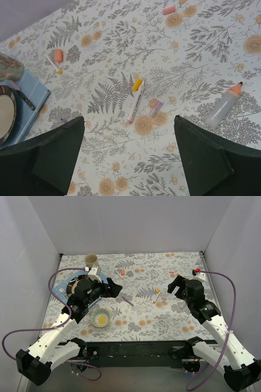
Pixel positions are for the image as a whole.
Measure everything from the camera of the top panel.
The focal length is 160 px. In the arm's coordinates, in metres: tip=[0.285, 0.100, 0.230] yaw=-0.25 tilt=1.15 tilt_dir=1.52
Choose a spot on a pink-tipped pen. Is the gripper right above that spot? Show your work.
Pink-tipped pen: pixel (136, 101)
Where the gripper would land: (171, 130)
Gap right in the picture ~ -0.074 m
Gap up in the picture ~ 0.067 m
Picture right, in the arm's axes = (cos(yaw), sin(yaw)) = (cos(-0.25), sin(-0.25)) = (0.969, -0.247)
Picture up, in the arm's axes = (-sin(yaw), cos(yaw)) = (0.247, 0.969)
Move = gap right * picture right + gap up * picture up = -0.074 * (0.969, -0.247) + 0.067 * (0.247, 0.969) = (-0.055, 0.083) m
Target = tip + move = (0.285, 0.100) + (-0.055, 0.083) = (0.230, 0.183) m
Distance to move = sqrt((-0.055)**2 + 0.083**2) = 0.100 m
Lined up (within 0.02 m)? 0.100 >= 0.02, so no
